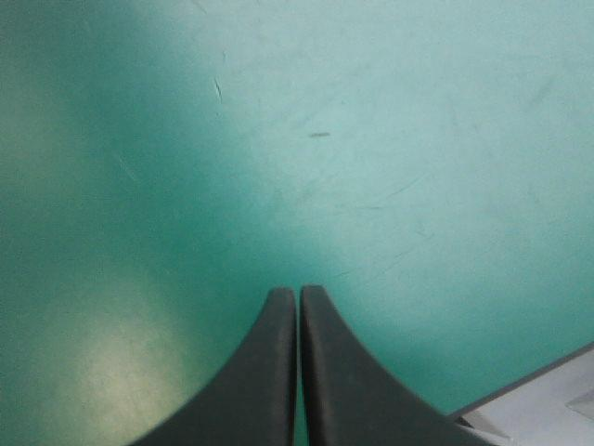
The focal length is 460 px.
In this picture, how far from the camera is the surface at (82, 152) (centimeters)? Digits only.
21.2
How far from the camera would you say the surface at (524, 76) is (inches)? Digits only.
8.3
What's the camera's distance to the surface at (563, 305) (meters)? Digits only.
0.196
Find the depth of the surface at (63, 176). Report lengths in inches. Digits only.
8.3
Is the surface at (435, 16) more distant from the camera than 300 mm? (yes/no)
No.
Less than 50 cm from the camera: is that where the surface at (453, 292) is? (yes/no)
Yes.
